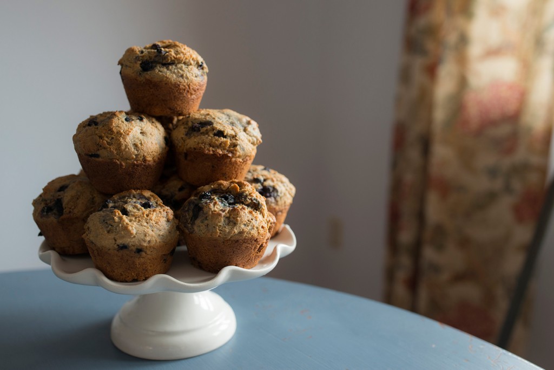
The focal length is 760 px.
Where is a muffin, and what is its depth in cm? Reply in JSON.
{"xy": [225, 226], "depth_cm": 58.3}
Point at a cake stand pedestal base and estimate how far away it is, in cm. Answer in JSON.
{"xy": [173, 325], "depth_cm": 62.5}
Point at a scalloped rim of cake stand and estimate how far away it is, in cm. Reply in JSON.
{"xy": [173, 276], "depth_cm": 59.1}
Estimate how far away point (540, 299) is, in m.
0.963
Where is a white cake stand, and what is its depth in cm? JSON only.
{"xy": [171, 300], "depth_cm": 63.5}
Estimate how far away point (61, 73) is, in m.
0.902
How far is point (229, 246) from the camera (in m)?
0.584
